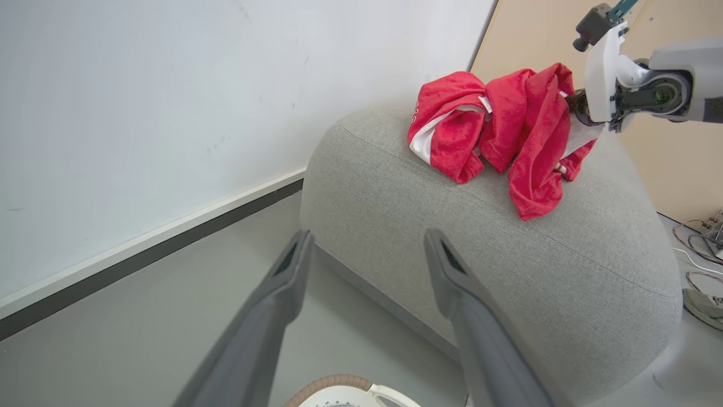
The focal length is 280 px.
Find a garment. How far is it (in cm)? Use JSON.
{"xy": [505, 117], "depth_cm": 33.5}
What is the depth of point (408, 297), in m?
0.428
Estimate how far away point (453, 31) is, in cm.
109.5
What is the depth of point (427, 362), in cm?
49.6
